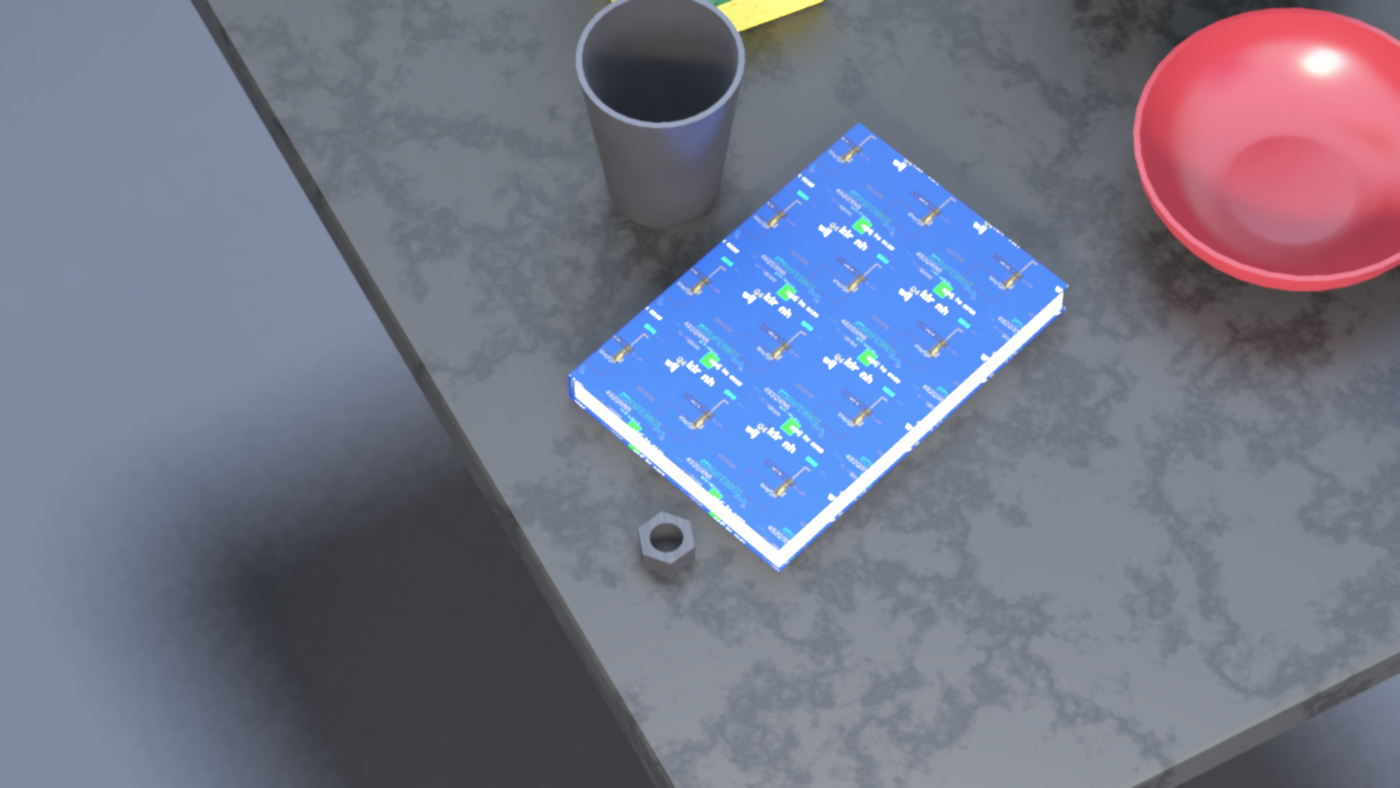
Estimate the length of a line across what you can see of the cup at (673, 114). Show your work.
Real span ≈ 7.2 cm
Opposite edges: (588, 114), (734, 114)
Span in pixels = 734 - 588 = 146 px
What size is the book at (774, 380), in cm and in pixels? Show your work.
Real span ≈ 21.4 cm
Opposite edges: (667, 479), (965, 205)
Span in pixels = √((965 - 667)² + (479 - 205)²) = 405 px
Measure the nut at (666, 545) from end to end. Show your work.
Real span ≈ 3.2 cm
Opposite edges: (661, 512), (672, 575)
Span in pixels = √((672 - 661)² + (575 - 512)²) = 64 px
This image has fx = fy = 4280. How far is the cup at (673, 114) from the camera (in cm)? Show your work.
Depth = focal length × real span / span in pixels = 4280 × 7.2 / 146 = 211.1 cm
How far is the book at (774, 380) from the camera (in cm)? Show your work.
Depth = focal length × real span / span in pixels = 4280 × 21.4 / 405 = 226.2 cm
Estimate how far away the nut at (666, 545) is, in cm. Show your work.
Depth = focal length × real span / span in pixels = 4280 × 3.2 / 64 = 214.0 cm
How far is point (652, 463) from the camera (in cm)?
212.8
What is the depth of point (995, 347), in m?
2.136
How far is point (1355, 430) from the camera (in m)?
2.135
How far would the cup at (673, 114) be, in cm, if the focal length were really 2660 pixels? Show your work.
Depth = focal length × real span / span in pixels = 2660 × 7.2 / 146 = 131.2 cm
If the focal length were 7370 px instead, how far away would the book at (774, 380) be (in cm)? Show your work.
Depth = focal length × real span / span in pixels = 7370 × 21.4 / 405 = 389.4 cm
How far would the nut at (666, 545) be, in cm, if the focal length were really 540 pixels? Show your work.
Depth = focal length × real span / span in pixels = 540 × 3.2 / 64 = 27.0 cm
